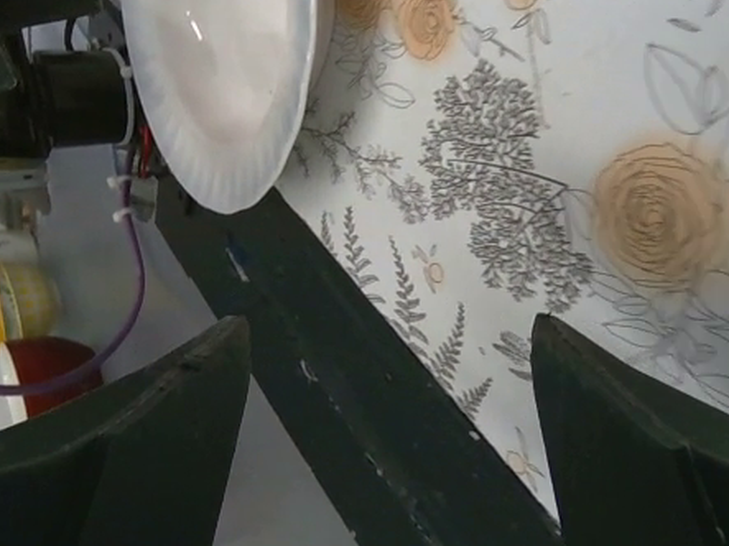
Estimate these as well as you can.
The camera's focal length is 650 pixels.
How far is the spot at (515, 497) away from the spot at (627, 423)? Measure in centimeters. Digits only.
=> 15.8
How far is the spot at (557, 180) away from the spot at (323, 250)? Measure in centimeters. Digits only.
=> 13.9
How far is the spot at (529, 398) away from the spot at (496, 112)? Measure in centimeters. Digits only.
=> 9.5
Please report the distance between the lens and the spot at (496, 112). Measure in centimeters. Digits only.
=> 20.3
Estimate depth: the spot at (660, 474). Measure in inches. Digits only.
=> 3.0
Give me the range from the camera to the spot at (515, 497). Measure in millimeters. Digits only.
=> 233
